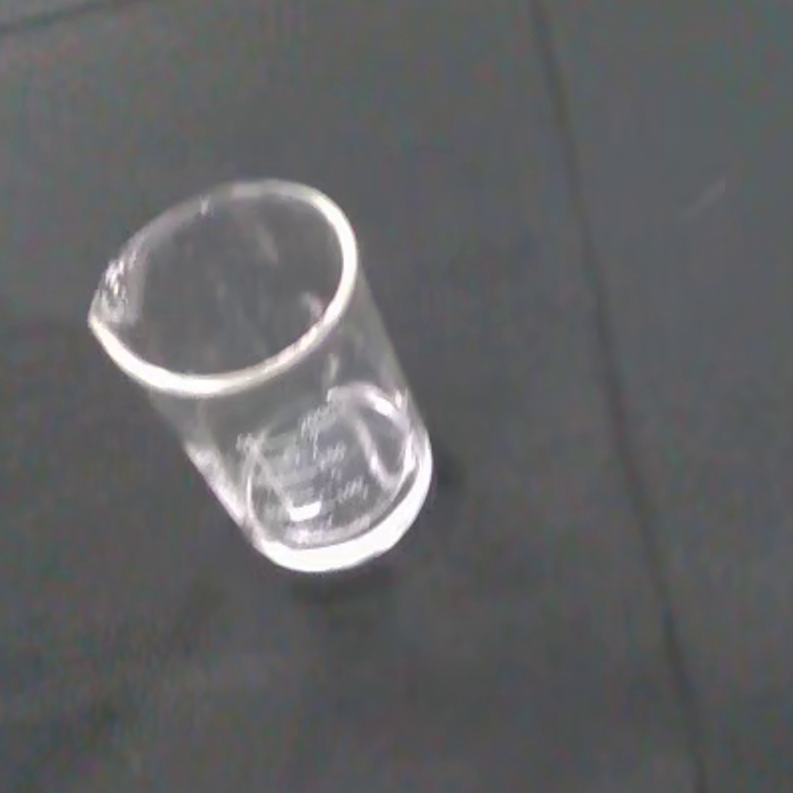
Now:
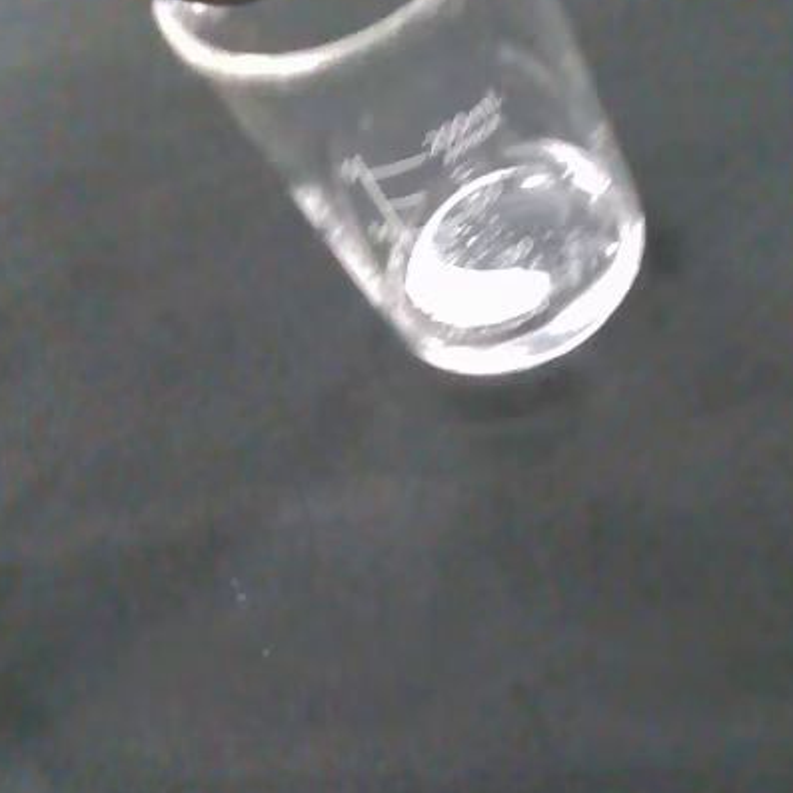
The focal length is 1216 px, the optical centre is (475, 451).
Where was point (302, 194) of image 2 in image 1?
[195, 451]
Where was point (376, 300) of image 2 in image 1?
[237, 516]
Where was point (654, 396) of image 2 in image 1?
[445, 586]
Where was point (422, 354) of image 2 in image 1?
[272, 556]
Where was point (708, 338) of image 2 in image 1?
[481, 541]
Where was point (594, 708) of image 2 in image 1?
out of view
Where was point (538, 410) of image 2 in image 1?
[360, 598]
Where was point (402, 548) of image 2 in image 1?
[263, 710]
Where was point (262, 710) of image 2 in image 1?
out of view
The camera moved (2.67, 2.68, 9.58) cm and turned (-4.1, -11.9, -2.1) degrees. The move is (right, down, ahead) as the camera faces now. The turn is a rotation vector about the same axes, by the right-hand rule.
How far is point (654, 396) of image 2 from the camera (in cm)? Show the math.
Match in image 1: (445, 586)
Lens distortion: small
Without the rotation = (445, 586) rotated by (4.1, 11.9, 2.1) degrees = (696, 503)
Disparity in y = 503 - 396 = 107 px
Pixels from centre = 503 - 451 = 52 px
Depth = (focal length * move down - pixels from centre * move ahead) / disparity = (1216 * 2.68 - 52 * 9.58) / 107 = (3258.88 - 498.16) / 107 = 2760.72 / 107 = 25.8 cm
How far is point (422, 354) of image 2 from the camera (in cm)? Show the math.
Match in image 1: (272, 556)
Lens distortion: small
Without the rotation = (272, 556) rotated by (4.1, 11.9, 2.1) degrees = (525, 465)
Disparity in y = 465 - 354 = 111 px
Pixels from centre = 465 - 451 = 14 px
Depth = (focal length * move down - pixels from centre * move ahead) / disparity = (1216 * 2.68 - 14 * 9.58) / 111 = (3258.88 - 134.12) / 111 = 3124.76 / 111 = 28.2 cm
